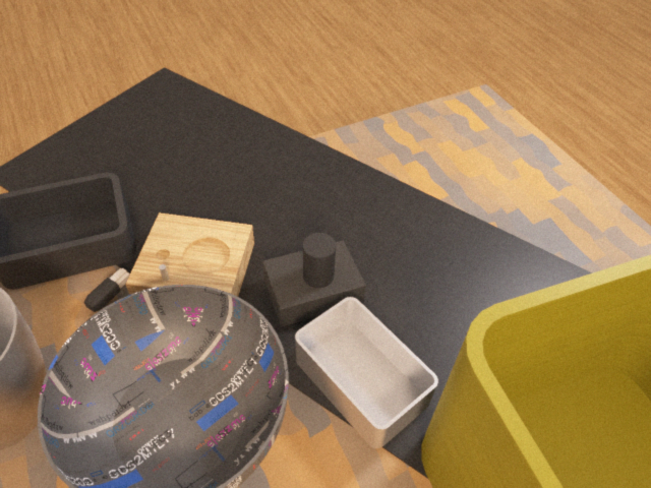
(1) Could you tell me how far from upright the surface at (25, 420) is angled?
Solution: 13 degrees
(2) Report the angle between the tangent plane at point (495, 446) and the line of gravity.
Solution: 0 degrees
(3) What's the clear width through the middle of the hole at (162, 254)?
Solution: 1.2 cm
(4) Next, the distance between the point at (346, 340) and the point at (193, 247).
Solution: 16.3 cm
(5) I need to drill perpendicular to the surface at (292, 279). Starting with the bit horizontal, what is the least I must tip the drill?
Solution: 90 degrees
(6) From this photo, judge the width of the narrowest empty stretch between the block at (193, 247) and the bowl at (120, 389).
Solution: 1.9 cm
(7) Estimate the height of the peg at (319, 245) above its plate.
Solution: 4.1 cm
